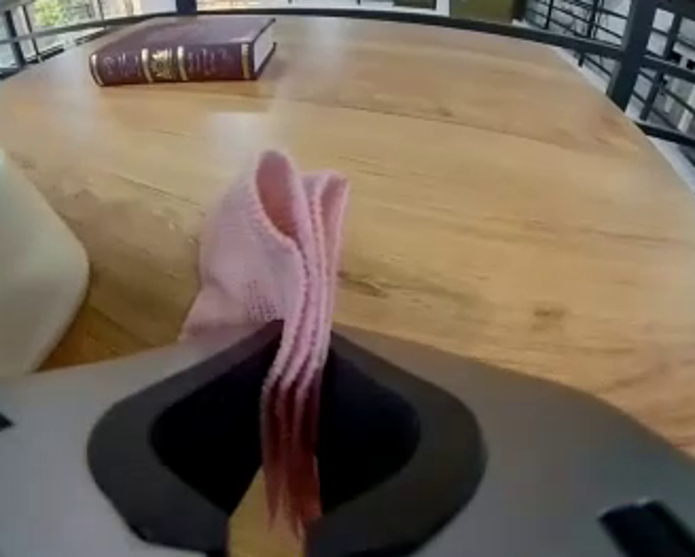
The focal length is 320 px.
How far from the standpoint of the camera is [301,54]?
36.1 centimetres

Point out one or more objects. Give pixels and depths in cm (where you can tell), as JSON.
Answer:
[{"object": "cloth", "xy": [280, 253]}, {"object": "book", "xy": [183, 54], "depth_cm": 25.5}]

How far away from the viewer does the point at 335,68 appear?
32.6 centimetres

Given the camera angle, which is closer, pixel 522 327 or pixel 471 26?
pixel 522 327

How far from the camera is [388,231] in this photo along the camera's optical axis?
0.583ft

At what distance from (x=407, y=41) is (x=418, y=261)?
1.516ft

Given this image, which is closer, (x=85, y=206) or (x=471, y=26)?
(x=85, y=206)

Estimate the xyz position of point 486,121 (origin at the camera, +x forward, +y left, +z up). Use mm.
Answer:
(264, -133, 135)

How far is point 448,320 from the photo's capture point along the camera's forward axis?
149 mm

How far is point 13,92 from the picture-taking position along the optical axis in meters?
0.276

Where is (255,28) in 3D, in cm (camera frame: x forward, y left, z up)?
(29.1, 10.6, 29.2)

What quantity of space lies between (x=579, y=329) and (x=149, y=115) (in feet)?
1.164

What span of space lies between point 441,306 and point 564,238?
0.324 feet

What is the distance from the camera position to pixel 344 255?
0.166 m

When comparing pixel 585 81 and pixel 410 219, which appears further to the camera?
pixel 585 81

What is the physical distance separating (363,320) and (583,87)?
47.3 centimetres

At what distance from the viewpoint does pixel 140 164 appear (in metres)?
0.194

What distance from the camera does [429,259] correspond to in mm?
169
